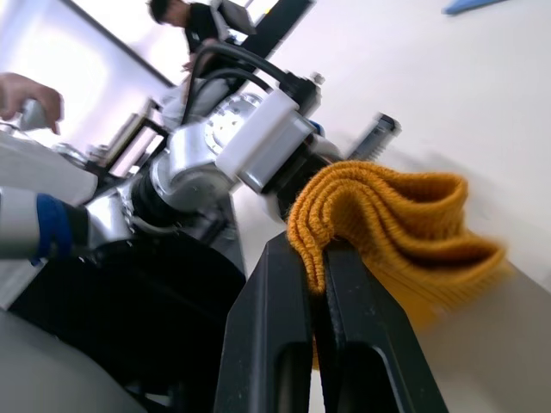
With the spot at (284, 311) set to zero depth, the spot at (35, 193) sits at 24.9 centimeters.
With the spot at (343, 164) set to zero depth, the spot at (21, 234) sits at 18.9 centimeters.
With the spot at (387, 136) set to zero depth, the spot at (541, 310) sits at -6.1 centimeters.
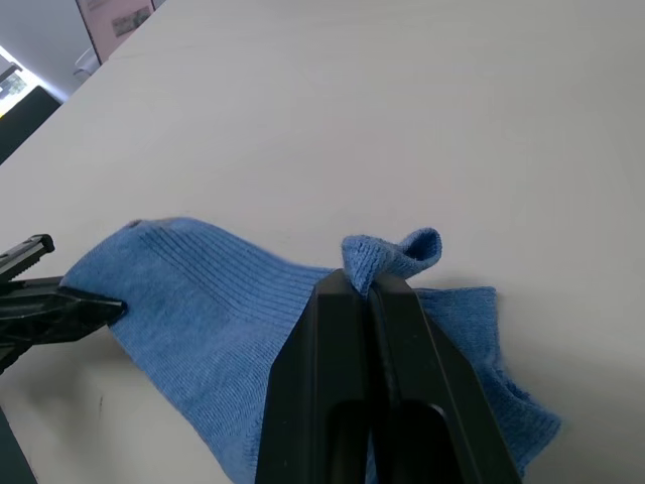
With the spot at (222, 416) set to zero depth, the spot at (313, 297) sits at -6.0 centimeters.
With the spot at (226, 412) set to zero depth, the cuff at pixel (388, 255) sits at -4.7 centimeters.
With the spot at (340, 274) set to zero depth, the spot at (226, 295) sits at 8.5 centimeters.
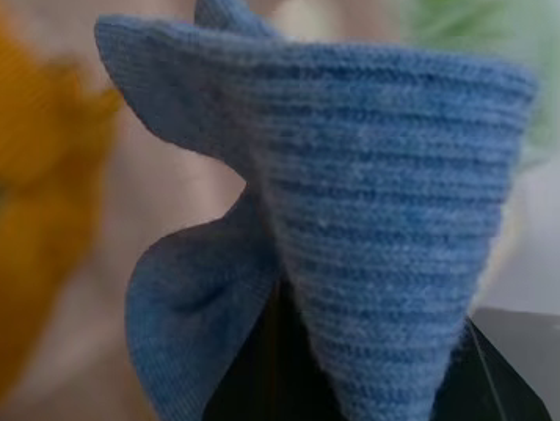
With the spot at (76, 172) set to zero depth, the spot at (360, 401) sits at -14.2 centimeters.
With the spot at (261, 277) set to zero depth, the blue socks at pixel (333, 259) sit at -4.8 centimeters.
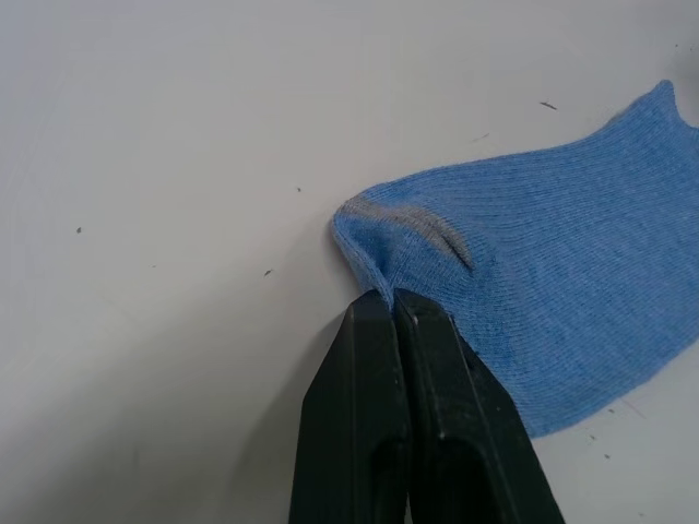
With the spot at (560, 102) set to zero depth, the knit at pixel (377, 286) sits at -8.3 centimeters.
